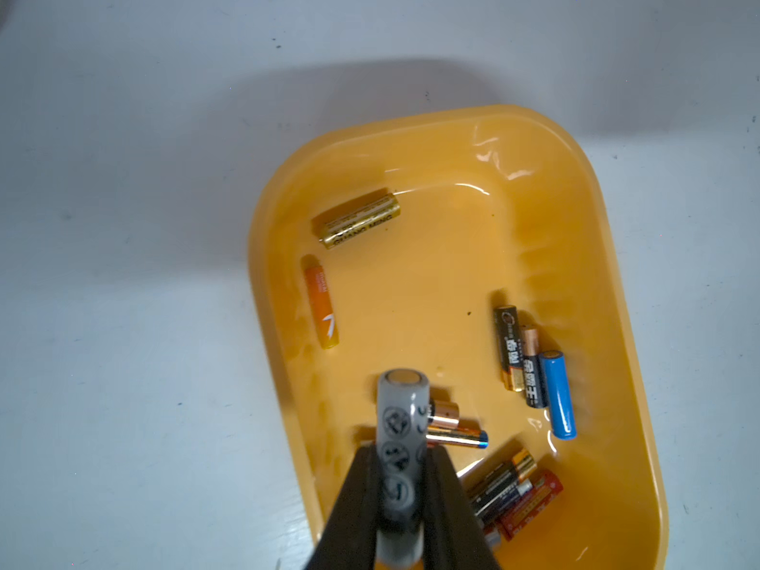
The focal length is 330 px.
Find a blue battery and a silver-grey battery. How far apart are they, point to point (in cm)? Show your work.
Blue battery: pixel (550, 358), depth ~ 19.7 cm
Silver-grey battery: pixel (402, 400), depth ~ 8.5 cm
Offset across the image ~ 9.1 cm
Depth offset = 19.7 - 8.5 = 11.2 cm
Straight-line distance = sqrt(offset across the image**2 + depth offset**2) = sqrt(9.1**2 + 11.2**2) = 14.4 cm
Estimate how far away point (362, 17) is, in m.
0.201
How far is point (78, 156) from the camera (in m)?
0.166
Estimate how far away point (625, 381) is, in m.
0.164
